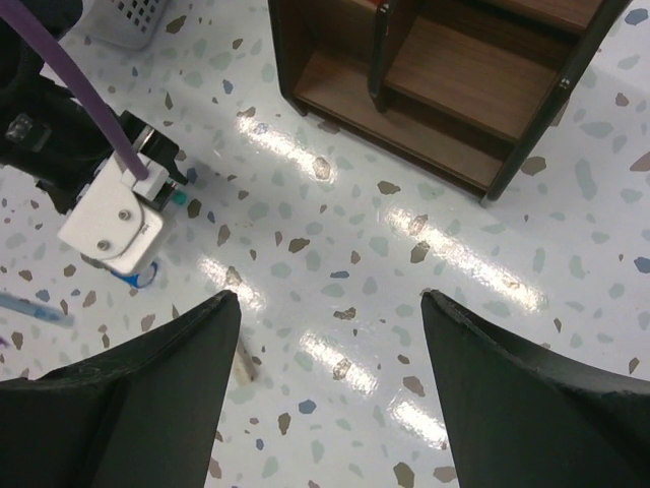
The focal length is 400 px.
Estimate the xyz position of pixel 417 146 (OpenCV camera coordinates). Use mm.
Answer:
(62, -76, 293)

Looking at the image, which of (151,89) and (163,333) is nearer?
(163,333)

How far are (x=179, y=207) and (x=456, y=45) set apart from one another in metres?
0.28

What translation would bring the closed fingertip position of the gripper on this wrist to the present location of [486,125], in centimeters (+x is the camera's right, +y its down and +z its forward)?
(9.6, -9.4, 9.4)

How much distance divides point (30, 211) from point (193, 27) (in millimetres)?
263

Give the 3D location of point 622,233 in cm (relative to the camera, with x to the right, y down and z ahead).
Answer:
(21.9, -1.3, 29.9)

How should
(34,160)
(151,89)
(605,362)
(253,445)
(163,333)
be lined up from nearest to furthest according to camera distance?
(163,333), (34,160), (605,362), (253,445), (151,89)

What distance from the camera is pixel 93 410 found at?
0.06 metres

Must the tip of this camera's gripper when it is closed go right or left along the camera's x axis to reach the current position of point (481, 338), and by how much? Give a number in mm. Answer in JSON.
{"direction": "right", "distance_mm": 37}

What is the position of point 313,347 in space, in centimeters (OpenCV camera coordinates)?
(-1.7, 8.5, 34.9)

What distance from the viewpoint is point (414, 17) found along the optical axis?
24.9 centimetres

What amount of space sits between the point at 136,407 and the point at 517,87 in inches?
10.04

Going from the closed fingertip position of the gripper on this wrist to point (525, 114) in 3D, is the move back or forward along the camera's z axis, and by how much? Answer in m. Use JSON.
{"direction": "forward", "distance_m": 0.087}

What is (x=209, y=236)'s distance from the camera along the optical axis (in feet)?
1.24

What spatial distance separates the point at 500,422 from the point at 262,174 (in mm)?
323

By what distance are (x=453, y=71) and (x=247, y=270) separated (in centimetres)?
23.4

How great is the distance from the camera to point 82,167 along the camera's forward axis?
252mm

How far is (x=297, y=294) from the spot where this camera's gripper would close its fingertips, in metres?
0.21

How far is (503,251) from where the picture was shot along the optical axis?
12.51 inches

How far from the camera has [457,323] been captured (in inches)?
4.24

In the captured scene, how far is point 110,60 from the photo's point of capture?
41.6 centimetres

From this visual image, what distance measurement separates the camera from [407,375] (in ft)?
1.08

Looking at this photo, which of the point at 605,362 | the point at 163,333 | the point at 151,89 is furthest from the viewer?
the point at 151,89

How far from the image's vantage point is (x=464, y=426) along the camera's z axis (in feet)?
0.33

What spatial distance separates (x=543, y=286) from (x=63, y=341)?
45.9cm

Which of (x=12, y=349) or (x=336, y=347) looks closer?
(x=336, y=347)

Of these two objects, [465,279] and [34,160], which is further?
[465,279]
